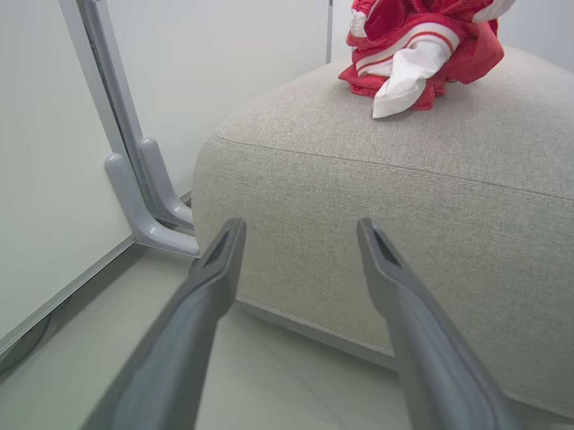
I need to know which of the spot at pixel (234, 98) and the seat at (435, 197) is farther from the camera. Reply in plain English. Between the seat at (435, 197) and the spot at pixel (234, 98), the one that lies farther from the camera is the spot at pixel (234, 98).
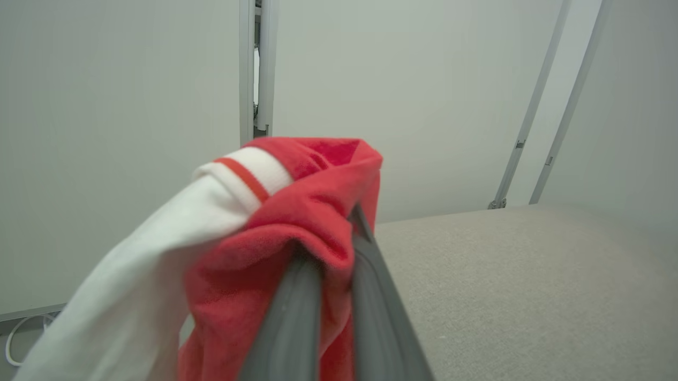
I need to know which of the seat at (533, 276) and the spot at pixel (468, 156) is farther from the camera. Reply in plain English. Between the spot at pixel (468, 156) and the seat at (533, 276), the one that lies farther from the camera is the spot at pixel (468, 156).
